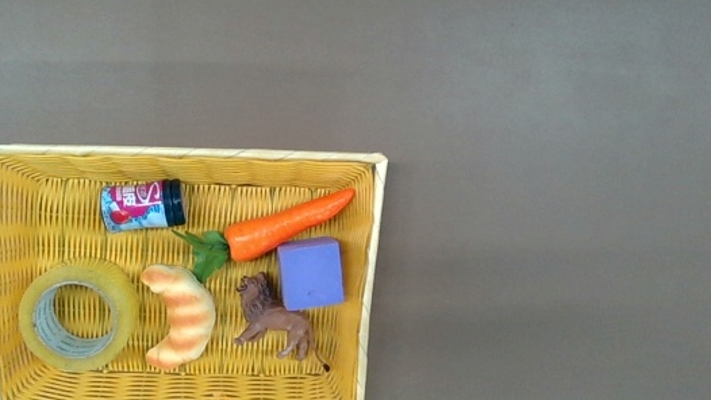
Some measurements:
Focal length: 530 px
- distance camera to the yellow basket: 0.545 m
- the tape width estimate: 0.115 m
